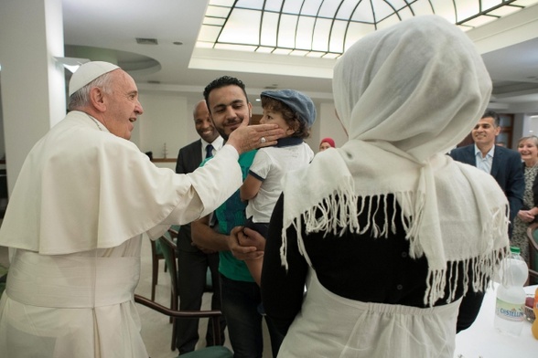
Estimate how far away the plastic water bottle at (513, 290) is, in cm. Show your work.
Edges: (515, 247), (508, 334)
Actual span ≈ 34.0 cm
Span in pixels = √((515 − 508)² + (334 − 247)²) = 87 px
Focal length ≈ 330 px
Distance = focal length × actual span / span in pixels = 330 × 34.0 / 87 = 129.0 cm
